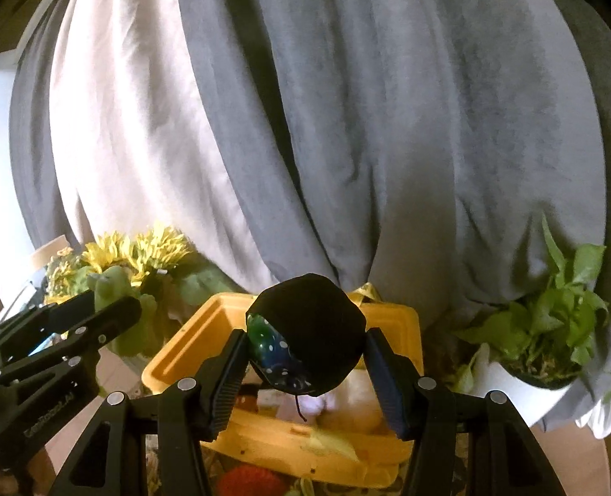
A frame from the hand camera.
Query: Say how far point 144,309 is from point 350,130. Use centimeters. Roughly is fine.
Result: 27 centimetres
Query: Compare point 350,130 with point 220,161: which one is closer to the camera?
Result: point 350,130
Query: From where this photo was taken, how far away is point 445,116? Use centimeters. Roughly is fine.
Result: 20 centimetres
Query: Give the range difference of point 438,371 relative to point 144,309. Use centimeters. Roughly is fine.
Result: 18 centimetres
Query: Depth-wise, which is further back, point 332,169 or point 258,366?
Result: point 332,169
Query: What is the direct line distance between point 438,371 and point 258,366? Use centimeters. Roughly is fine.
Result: 34 centimetres
